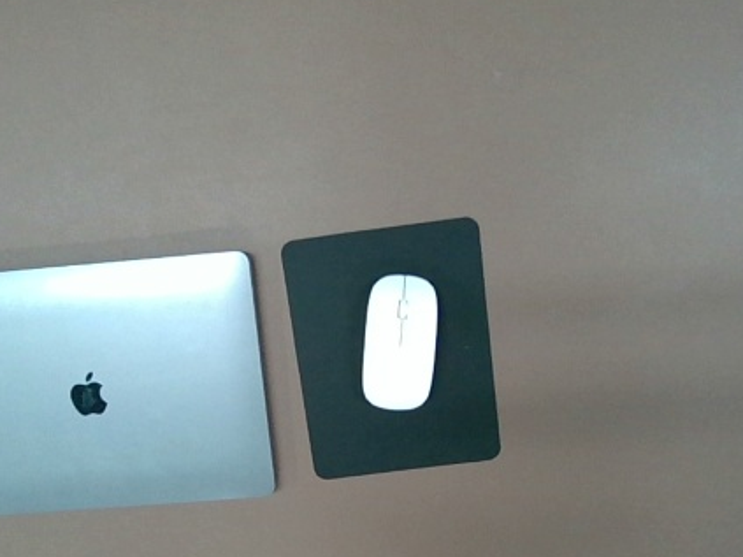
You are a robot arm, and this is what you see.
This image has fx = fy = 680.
1. How far is the white mouse @ x=403, y=313 away from the silver laptop @ x=74, y=387?
28.7 cm
2. i wonder if the white mouse is wider than 10 cm
True or false?
false
3. Looking at this picture, how long is the white mouse?
11.1 cm
4. distance from camera to the silver laptop?
58.1 cm
